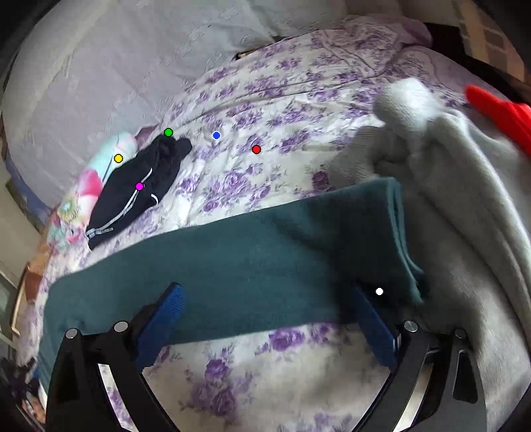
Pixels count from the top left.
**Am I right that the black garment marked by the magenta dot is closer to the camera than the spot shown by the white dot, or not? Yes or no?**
no

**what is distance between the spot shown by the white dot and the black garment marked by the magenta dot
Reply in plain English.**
Best guess: 322 millimetres.

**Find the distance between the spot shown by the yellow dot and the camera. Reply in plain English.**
523 millimetres.

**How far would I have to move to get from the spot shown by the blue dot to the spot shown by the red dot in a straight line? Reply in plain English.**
Straight line: 151 millimetres.

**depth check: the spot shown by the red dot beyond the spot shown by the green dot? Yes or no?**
no

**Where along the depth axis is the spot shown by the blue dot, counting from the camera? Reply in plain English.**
358 millimetres or so.

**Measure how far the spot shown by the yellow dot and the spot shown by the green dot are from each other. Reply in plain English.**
Looks like 231 millimetres.

